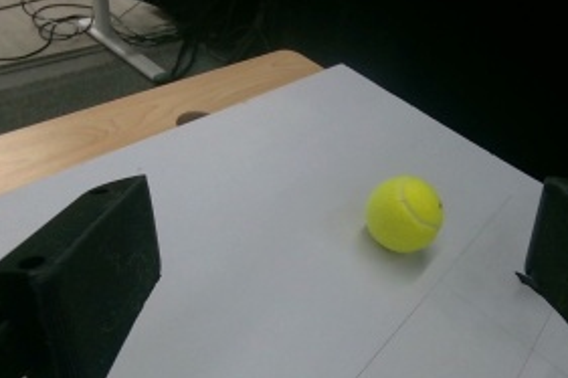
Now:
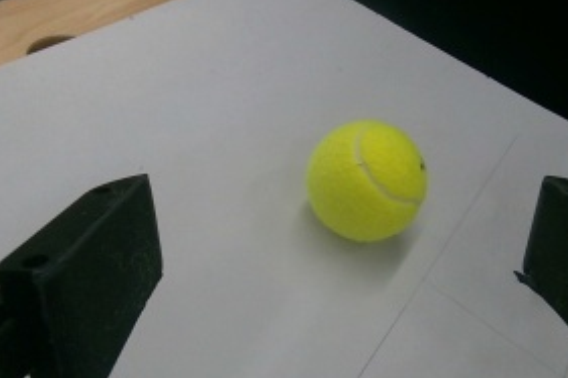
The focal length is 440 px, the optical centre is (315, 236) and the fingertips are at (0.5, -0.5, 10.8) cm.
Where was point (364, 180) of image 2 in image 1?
[404, 210]
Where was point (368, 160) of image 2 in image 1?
[407, 198]
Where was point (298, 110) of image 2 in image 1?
[356, 169]
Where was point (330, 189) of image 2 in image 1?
[382, 214]
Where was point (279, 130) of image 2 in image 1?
[344, 181]
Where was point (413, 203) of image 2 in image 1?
[434, 227]
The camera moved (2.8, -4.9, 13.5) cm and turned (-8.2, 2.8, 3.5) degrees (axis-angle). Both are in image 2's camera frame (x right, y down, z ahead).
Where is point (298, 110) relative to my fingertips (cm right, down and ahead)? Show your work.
Same point in image 1: (356, 169)
Lens distortion: small
Corrected for the turn = (356, 169) rotated by (8.2, -2.8, -3.5) degrees = (329, 101)
Shift in x = 329 - 298 = 31 px
Pixels from centre = 329 - 315 = 14 px
Depth = (focal length * move right - pixels from centre * move ahead) / shift = (440 * 2.8 - 14 * 13.5) / 31 = (1232 - 189) / 31 = 1043 / 31 = 33.6 cm
Right of the camera = (x - centre x) * depth / focal length = (298 - 315) * 33.6 / 440 = -1.3 cm
Down from the camera = (y - centre y) * depth / focal length = (110 - 236) * 33.6 / 440 = -9.6 cm
Offset = (right, down, depth) - fingertips = (-1.3, -9.6, 33.6) - (0.5, -0.5, 10.8) = (-1.8, -9.1, 22.8) cm
Between the fingers? no
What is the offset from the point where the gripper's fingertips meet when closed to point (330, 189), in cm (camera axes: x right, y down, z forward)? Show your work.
Same point in image 1: (382, 214)
Lens distortion: small
Corrected for the turn = (382, 214) rotated by (8.2, -2.8, -3.5) degrees = (358, 147)
Shift in y = 147 - 189 = -42 px
Pixels from centre = 147 - 236 = -89 px
Depth = (focal length * move down - pixels from centre * move ahead) / shift = (440 * (-4.9) - (-89) * 13.5) / (-42) = (-2156 - (-1201.5)) / (-42) = -954.5 / (-42) = 22.7 cm
Right of the camera = (x - centre x) * depth / focal length = (330 - 315) * 22.7 / 440 = 0.8 cm
Down from the camera = (y - centre y) * depth / focal length = (189 - 236) * 22.7 / 440 = -2.4 cm
Offset = (right, down, depth) - fingertips = (0.8, -2.4, 22.7) - (0.5, -0.5, 10.8) = (0.3, -1.9, 11.9) cm
Between the fingers? no
